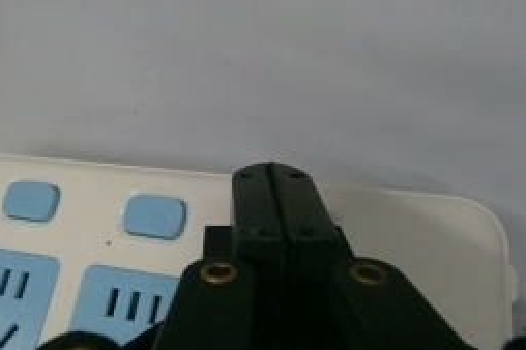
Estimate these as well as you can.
**Is the power strip closer to the image's left edge than to its right edge?**
yes

**Turned a quarter turn counterclockwise, would the blue button at (154, 216) sit above the power strip in the picture?**
yes

**Which side of the photo is the blue button at (154, 216) on, right or left?**
left

